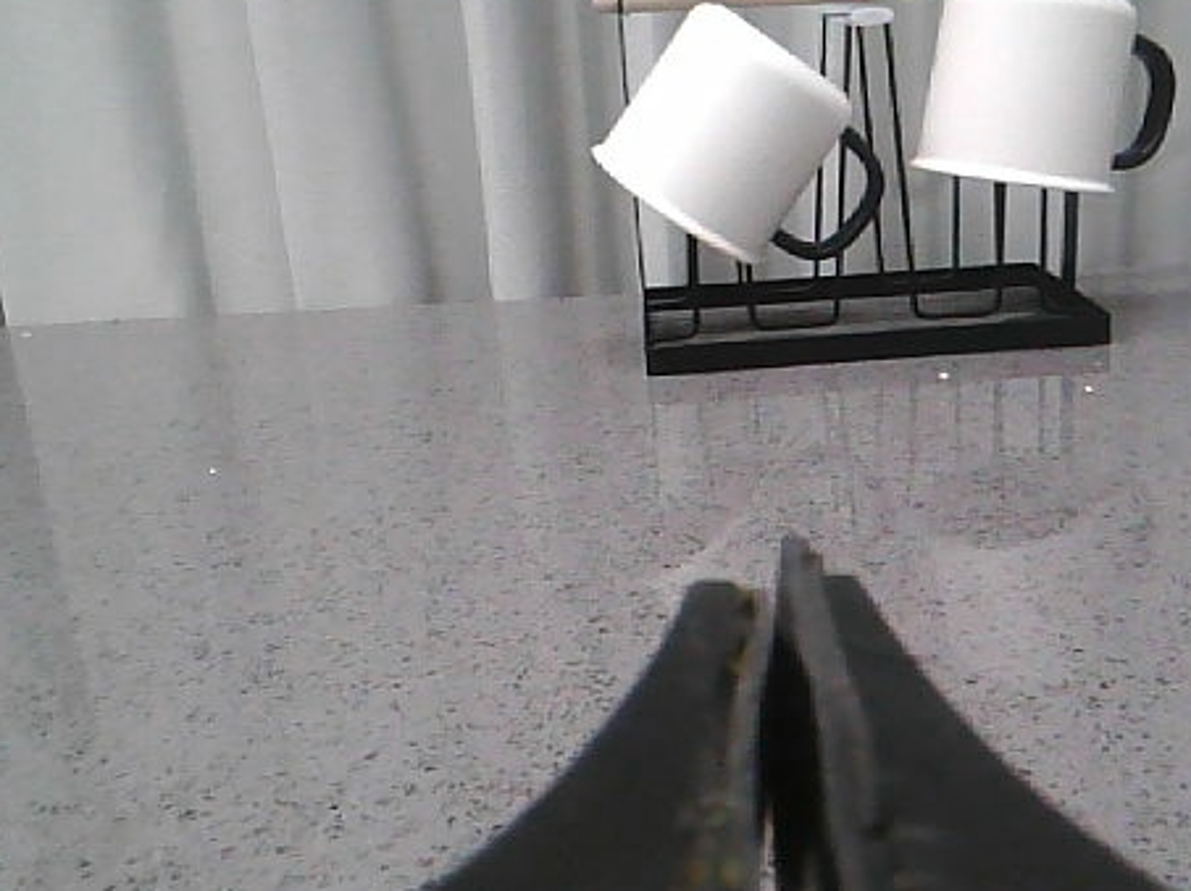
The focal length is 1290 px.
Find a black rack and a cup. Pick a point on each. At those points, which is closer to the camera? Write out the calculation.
Black rack: at (876, 303), depth ≈ 72.6 cm
Cup: at (729, 127), depth ≈ 55.3 cm
Compare the depths: 55.3 < 72.6
Closer: cup
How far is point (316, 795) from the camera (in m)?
0.300
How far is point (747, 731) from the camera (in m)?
0.084
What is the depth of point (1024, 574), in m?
0.390
